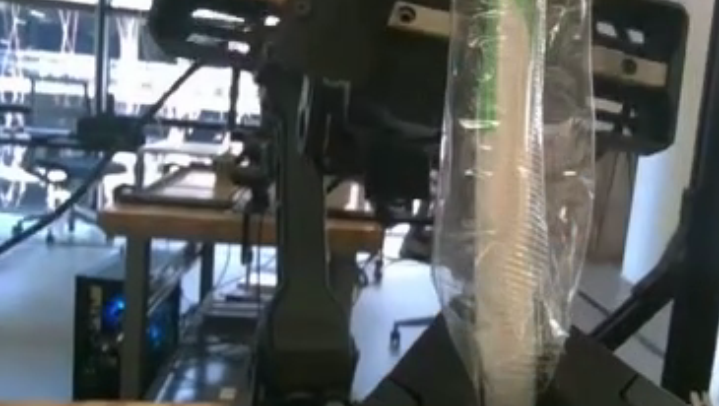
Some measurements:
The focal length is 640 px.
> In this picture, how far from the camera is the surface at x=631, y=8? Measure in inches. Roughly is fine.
9 inches.
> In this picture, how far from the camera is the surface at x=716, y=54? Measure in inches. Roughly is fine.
21 inches.
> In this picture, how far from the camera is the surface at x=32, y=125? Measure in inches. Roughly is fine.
159 inches.
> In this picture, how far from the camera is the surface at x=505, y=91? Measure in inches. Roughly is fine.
3 inches.
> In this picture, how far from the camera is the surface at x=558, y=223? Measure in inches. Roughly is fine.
3 inches.
